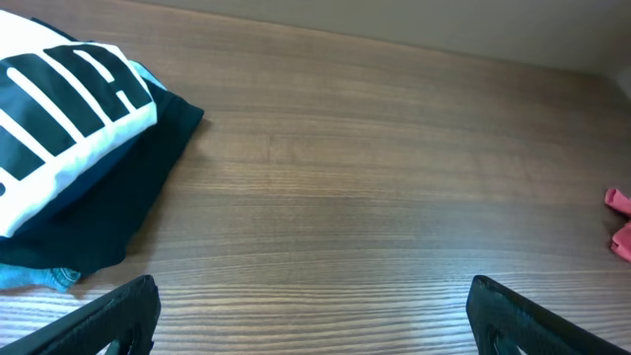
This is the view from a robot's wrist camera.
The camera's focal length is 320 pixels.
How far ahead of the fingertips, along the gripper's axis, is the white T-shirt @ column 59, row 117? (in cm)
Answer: 18.3
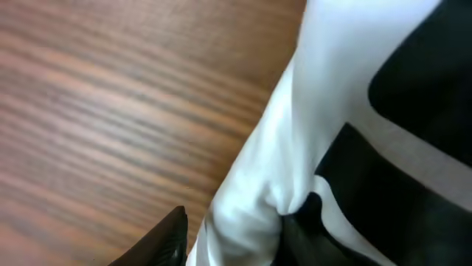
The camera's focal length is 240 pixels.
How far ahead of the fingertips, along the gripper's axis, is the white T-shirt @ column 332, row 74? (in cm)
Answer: 0.8
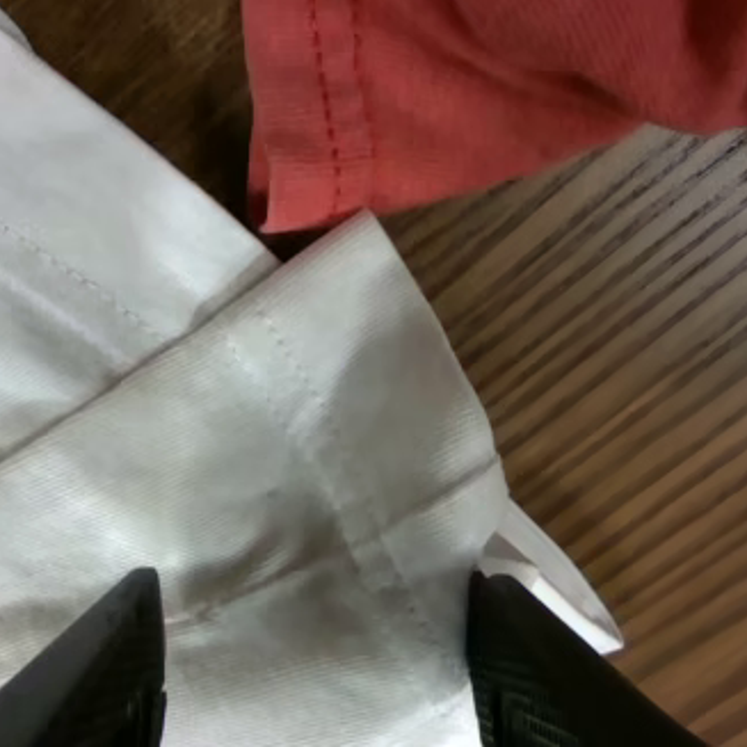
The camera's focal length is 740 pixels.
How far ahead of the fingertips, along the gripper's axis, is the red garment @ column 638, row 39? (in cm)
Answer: 1.0
